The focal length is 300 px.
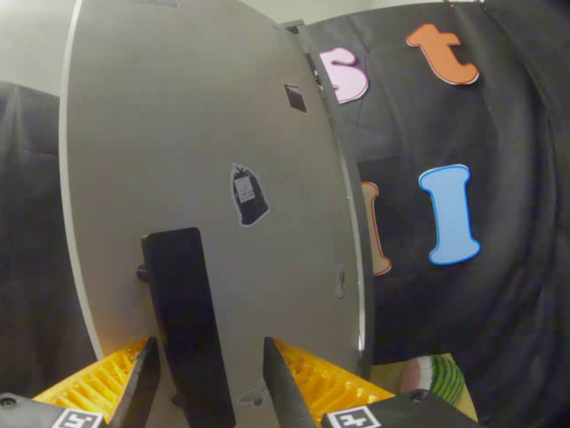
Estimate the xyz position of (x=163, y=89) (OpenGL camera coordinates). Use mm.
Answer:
(-76, 97, -169)

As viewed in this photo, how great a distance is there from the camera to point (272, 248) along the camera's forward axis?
23.8cm

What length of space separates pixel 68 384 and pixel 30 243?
94.6 cm

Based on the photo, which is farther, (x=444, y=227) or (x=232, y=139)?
(x=444, y=227)

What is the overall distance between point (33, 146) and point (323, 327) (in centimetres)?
108.9

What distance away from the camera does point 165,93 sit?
0.170 metres

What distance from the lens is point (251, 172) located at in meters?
0.230

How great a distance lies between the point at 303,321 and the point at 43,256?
0.927 m

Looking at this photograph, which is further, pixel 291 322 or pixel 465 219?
pixel 465 219

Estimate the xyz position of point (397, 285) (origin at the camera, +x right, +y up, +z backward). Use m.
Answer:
(0.339, -0.232, -0.807)

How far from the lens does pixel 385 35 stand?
753 millimetres

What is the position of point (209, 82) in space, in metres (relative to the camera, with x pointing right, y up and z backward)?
(-0.054, 0.121, -0.209)

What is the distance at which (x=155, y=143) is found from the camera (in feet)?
0.518

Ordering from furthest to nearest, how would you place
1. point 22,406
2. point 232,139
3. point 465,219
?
point 465,219 > point 232,139 > point 22,406

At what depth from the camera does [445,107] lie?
0.703 metres

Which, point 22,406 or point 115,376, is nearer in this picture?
point 22,406

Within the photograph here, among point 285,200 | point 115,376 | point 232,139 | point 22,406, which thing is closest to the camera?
point 22,406

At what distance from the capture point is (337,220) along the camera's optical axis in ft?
1.189

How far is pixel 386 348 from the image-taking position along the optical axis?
82.2cm

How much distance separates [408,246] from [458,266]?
0.171 meters

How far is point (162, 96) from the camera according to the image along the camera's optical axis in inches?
6.61

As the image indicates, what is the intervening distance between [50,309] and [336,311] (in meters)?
0.927

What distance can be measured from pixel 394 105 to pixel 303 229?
69.1cm
